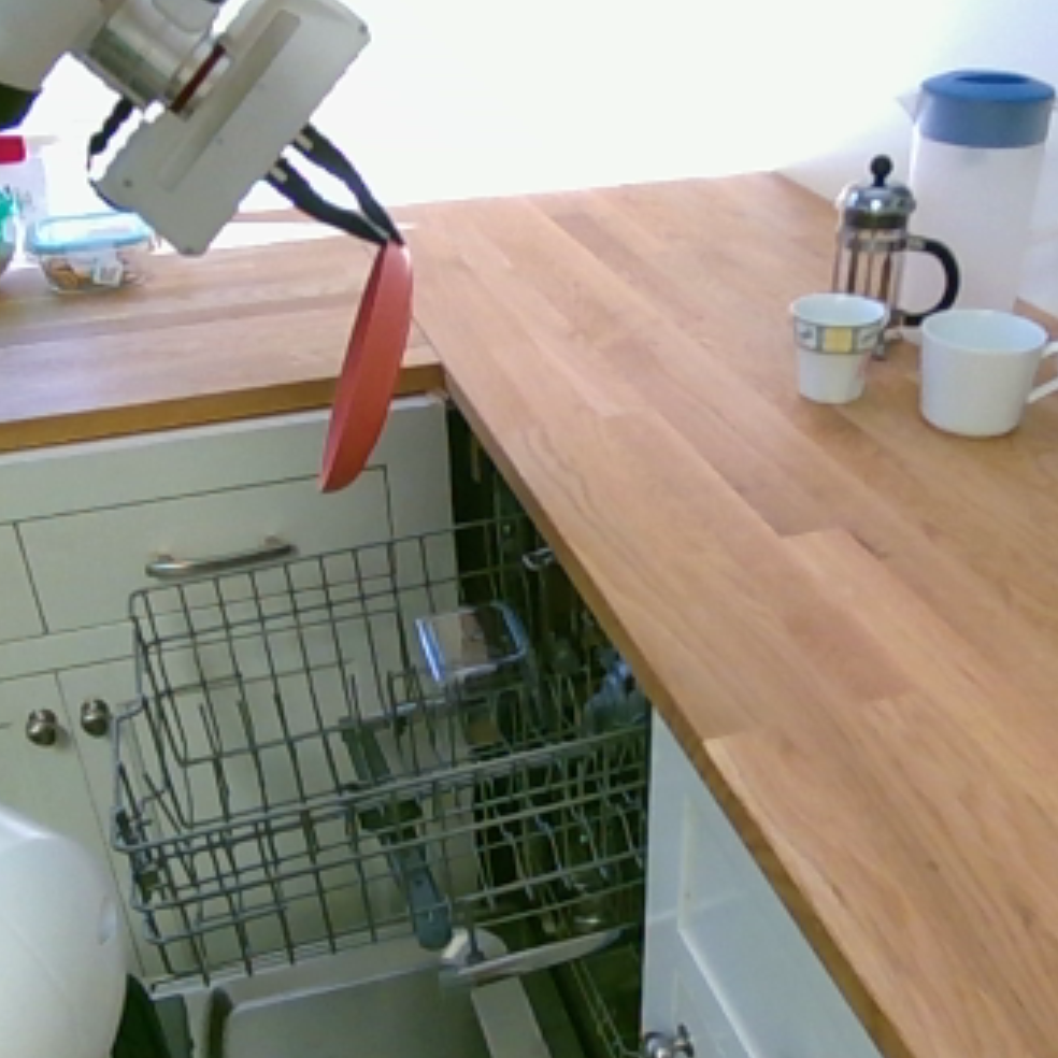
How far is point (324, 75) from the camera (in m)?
0.82
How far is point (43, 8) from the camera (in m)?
0.68
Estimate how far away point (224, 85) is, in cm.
81.4
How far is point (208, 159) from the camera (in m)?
0.83
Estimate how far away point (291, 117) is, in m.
0.83
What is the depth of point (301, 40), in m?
0.81
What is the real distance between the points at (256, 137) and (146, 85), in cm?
7.4
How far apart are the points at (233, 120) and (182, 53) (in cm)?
5.4
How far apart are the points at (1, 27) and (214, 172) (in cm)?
18.1
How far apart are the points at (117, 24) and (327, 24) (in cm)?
12.8
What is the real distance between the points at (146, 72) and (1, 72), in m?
0.12
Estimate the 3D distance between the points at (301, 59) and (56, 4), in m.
0.17
